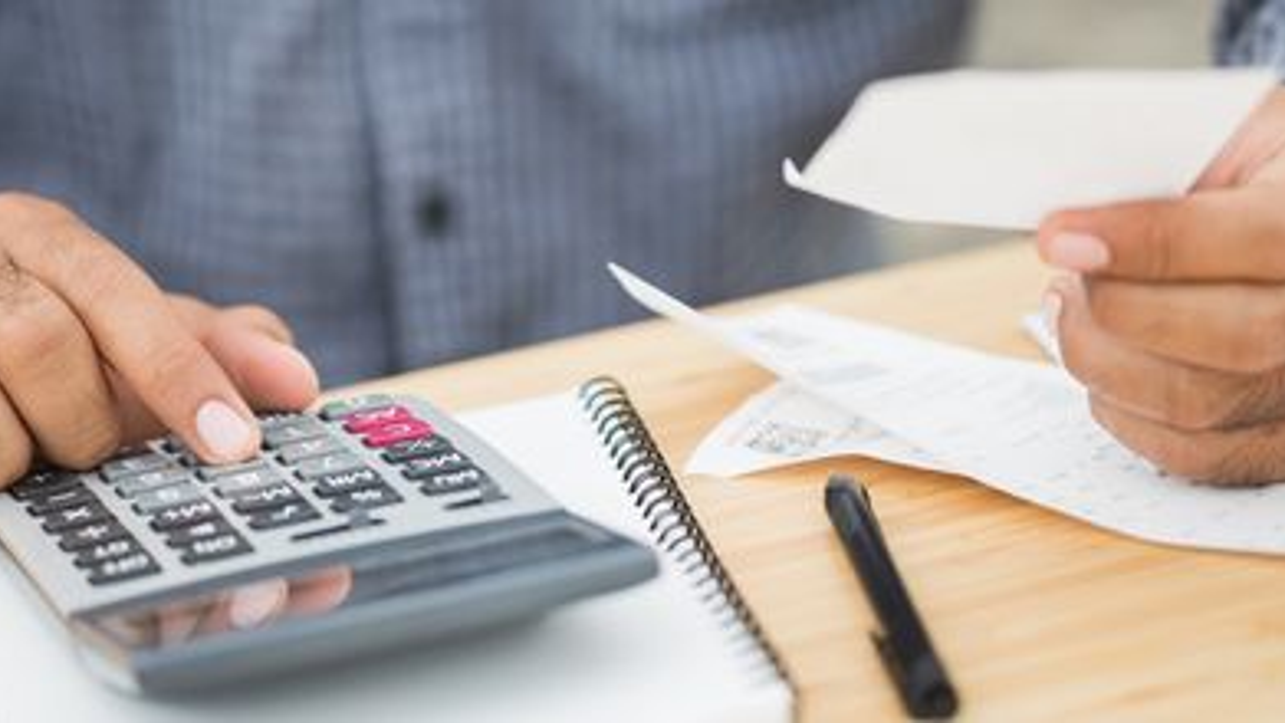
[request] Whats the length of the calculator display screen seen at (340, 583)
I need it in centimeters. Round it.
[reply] 13 centimetres or so.
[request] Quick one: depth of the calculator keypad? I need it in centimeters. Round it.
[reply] Somewhere near 78 centimetres.
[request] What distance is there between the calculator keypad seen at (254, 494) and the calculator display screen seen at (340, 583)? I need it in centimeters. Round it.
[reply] 7 centimetres or so.
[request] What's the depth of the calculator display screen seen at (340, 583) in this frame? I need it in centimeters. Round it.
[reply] 72 centimetres.
